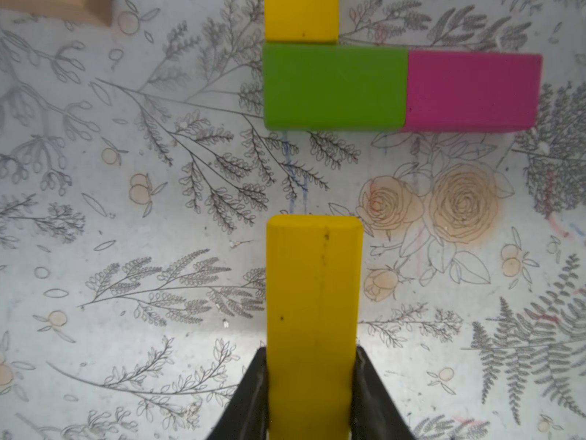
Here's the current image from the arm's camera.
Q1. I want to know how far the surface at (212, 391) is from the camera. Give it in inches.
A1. 5.4

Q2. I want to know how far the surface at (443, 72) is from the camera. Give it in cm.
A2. 9.9

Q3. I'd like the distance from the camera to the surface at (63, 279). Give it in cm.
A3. 12.8

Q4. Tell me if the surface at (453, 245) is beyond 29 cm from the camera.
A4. No.

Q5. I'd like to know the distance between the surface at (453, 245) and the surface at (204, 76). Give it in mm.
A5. 145

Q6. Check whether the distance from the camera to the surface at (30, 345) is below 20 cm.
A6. Yes.

